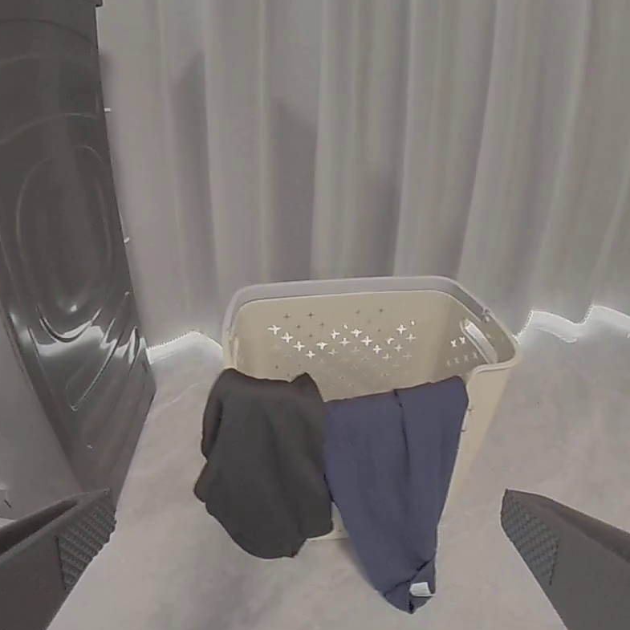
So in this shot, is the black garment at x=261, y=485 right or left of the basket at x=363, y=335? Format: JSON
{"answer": "left"}
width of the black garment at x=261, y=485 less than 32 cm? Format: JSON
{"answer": true}
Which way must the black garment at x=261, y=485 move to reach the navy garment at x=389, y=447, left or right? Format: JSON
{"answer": "right"}
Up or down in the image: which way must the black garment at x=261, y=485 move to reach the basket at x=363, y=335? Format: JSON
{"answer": "up"}
